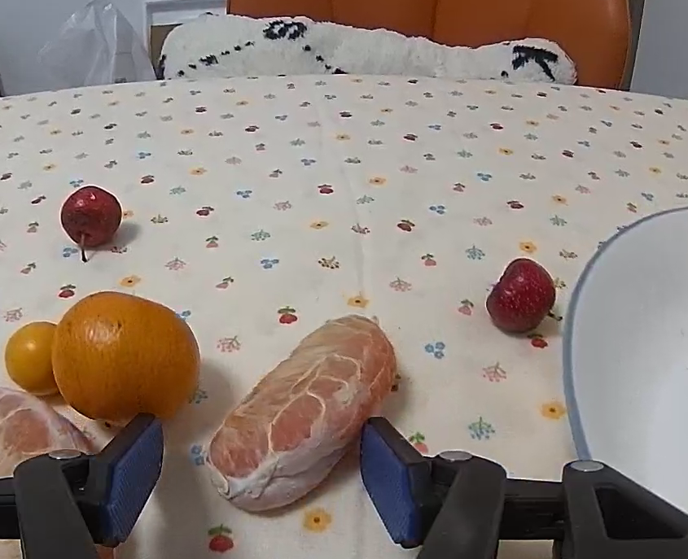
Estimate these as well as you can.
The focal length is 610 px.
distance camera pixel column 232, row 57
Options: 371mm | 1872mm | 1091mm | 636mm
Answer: 636mm
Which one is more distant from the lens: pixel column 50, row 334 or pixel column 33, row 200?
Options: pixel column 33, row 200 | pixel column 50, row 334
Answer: pixel column 33, row 200
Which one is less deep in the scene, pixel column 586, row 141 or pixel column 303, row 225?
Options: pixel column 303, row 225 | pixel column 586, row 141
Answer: pixel column 303, row 225
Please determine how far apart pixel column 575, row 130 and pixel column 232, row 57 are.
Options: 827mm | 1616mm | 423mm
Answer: 423mm
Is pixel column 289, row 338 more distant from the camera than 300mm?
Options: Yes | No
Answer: No
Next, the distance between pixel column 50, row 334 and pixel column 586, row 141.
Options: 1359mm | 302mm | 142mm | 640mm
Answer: 302mm
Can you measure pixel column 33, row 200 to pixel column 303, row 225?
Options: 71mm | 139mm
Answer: 139mm
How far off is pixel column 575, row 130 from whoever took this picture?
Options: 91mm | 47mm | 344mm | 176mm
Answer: 344mm
